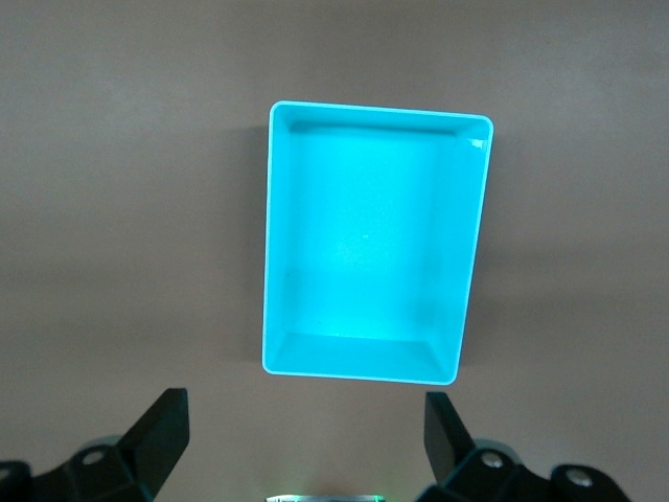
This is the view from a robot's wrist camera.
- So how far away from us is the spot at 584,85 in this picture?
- 0.504 metres
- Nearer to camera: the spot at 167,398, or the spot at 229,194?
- The spot at 167,398
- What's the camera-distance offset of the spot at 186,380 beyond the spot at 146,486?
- 0.484 metres
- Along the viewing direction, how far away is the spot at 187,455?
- 0.629 metres
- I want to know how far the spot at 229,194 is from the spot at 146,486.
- 0.457 metres
